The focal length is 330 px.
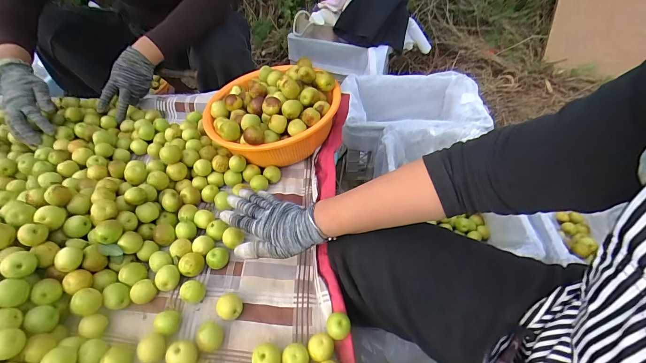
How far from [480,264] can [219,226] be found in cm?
38.1

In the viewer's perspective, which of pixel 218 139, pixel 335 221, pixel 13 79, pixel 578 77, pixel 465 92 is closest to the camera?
pixel 335 221

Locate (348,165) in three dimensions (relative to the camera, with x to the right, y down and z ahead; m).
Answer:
(0.083, -0.052, 1.079)

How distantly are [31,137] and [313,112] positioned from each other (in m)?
0.543

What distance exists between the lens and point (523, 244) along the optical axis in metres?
0.660

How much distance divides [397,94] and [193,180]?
81.6 centimetres

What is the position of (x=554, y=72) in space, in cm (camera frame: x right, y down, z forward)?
(115.0, -54.2, 162.0)

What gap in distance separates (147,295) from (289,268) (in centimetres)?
20.0

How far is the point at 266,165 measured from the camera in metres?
0.605

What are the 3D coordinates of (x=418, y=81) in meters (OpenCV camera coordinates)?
(0.327, -0.345, 1.124)

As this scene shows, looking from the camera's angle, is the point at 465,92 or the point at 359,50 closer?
the point at 465,92

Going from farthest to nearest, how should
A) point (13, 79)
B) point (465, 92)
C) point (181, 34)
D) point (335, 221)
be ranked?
point (465, 92)
point (181, 34)
point (13, 79)
point (335, 221)

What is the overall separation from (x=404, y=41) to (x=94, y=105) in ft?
3.934

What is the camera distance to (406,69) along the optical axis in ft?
5.253

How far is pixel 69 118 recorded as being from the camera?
2.179ft

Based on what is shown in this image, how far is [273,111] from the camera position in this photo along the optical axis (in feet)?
1.861

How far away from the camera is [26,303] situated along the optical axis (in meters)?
0.407

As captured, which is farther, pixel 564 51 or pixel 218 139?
pixel 564 51

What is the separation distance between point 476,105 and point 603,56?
1151 mm

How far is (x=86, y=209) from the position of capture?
0.506 metres

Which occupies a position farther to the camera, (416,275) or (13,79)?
(13,79)

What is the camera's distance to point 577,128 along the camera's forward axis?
0.267 metres

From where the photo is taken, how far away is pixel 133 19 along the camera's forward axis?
0.948 metres
